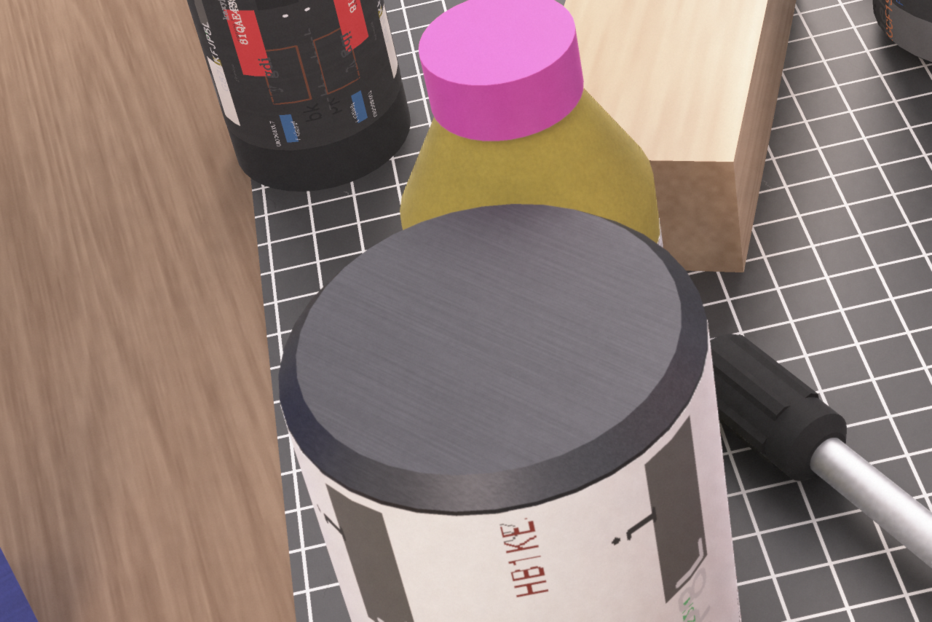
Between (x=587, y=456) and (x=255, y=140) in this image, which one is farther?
(x=255, y=140)

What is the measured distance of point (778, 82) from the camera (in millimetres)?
535

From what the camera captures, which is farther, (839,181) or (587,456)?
(839,181)

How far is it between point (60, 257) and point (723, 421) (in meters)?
0.204

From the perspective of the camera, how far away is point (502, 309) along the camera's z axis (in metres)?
0.325

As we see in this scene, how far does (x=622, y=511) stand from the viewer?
0.306 metres

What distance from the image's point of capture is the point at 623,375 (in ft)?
1.011

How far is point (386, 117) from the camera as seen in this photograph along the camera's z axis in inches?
21.14

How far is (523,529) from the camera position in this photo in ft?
0.986

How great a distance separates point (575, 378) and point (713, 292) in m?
0.178

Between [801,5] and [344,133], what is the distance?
14.5 centimetres

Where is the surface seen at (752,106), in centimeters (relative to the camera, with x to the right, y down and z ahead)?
(7.4, -5.2, 48.8)

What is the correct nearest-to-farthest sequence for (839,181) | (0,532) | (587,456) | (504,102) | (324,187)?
(587,456), (504,102), (0,532), (839,181), (324,187)

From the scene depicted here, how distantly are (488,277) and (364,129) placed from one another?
208 millimetres

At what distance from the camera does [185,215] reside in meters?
0.542

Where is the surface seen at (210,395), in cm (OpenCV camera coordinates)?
(-6.5, 2.2, 48.5)

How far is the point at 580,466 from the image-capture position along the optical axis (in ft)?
0.978
